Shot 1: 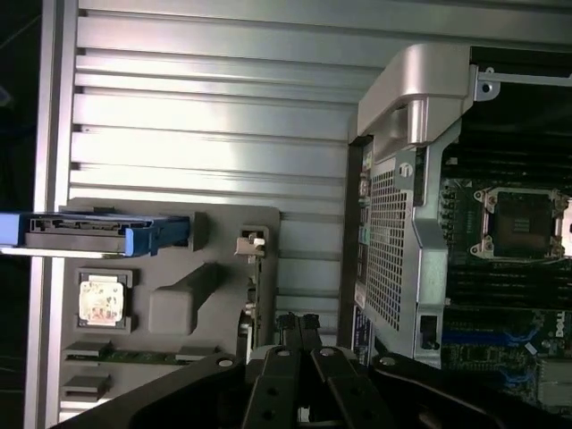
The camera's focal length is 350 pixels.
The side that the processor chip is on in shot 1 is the left.
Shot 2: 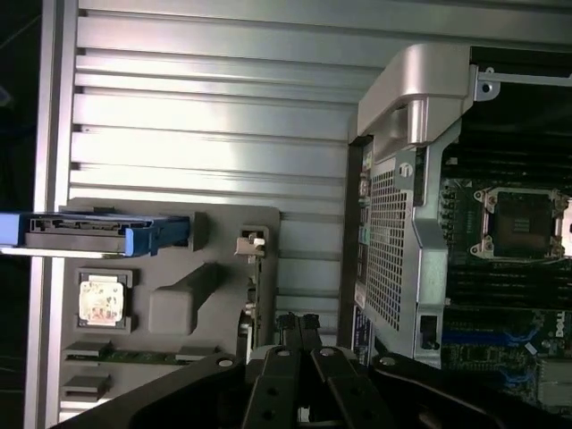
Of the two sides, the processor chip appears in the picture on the left.
